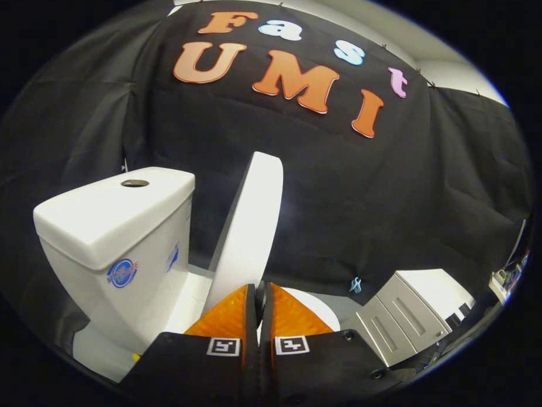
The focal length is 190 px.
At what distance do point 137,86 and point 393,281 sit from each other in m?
1.726

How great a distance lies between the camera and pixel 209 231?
46.02 inches

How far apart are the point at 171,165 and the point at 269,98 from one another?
0.709 metres

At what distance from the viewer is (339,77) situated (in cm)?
80.6

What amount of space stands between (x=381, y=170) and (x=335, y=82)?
0.695 metres

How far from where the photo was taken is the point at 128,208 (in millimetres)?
182

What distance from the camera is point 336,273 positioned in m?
1.424

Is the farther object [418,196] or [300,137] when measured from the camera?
[418,196]

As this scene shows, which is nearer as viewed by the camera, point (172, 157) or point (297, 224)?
point (172, 157)

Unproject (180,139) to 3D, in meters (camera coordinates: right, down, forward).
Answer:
(-0.501, -0.421, 0.917)

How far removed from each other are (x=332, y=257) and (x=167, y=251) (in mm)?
1284

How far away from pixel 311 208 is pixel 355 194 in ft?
1.024

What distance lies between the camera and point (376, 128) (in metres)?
0.964

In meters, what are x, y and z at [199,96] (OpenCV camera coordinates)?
(-0.374, -0.672, 0.808)

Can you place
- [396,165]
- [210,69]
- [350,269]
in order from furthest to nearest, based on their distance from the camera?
[350,269], [396,165], [210,69]

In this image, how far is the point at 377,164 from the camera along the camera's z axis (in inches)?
41.73

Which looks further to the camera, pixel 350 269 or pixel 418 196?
pixel 350 269

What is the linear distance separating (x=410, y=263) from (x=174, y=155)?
2.255 m

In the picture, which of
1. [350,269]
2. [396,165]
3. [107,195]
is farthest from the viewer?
[350,269]

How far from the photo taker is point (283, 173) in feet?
3.387

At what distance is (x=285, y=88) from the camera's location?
2.691ft

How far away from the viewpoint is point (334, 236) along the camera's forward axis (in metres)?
1.253

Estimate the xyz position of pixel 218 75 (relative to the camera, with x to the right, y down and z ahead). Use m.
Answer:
(-0.267, -0.801, 0.754)
